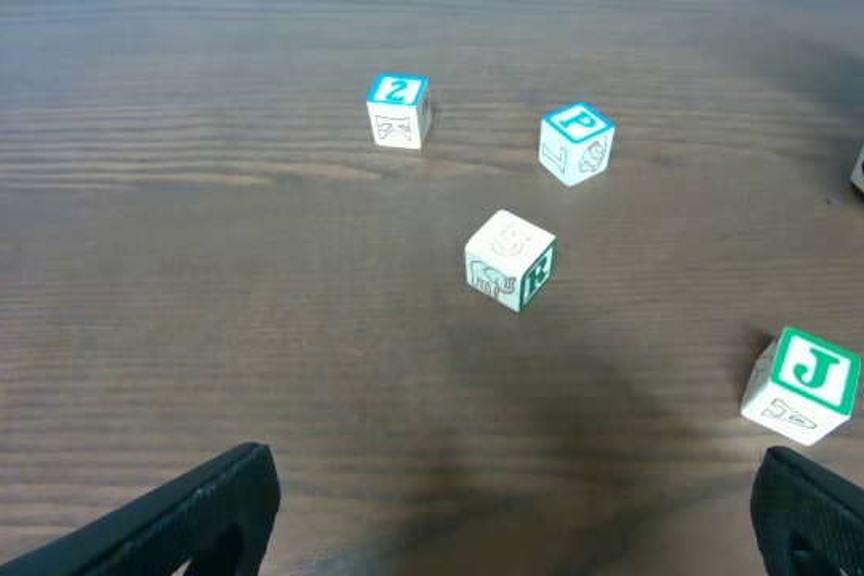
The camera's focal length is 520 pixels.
Query: distance from fingertips to the block at (x=804, y=381)?
[A] 42.7 centimeters
[B] 25.1 centimeters
[C] 14.8 centimeters
[D] 8.7 centimeters
Result: [C] 14.8 centimeters
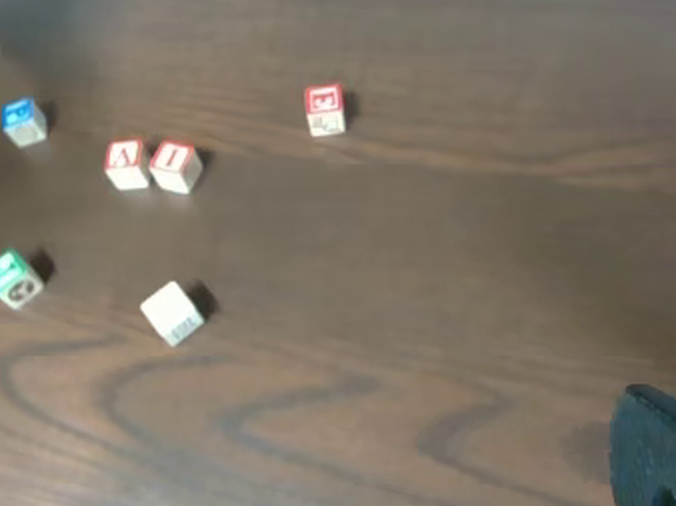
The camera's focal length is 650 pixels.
Query: distance from fingertips to the block at (x=167, y=307)?
[A] 90.7 centimeters
[B] 59.6 centimeters
[C] 39.2 centimeters
Result: [C] 39.2 centimeters
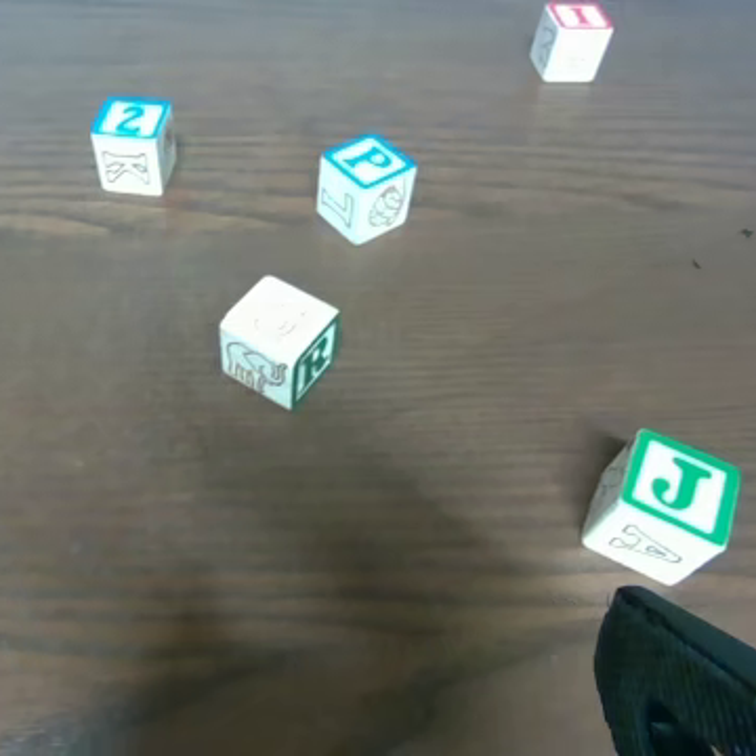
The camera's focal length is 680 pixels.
Query: distance from fingertips to the block at (x=664, y=500)?
[A] 14.8 centimeters
[B] 24.0 centimeters
Result: [A] 14.8 centimeters
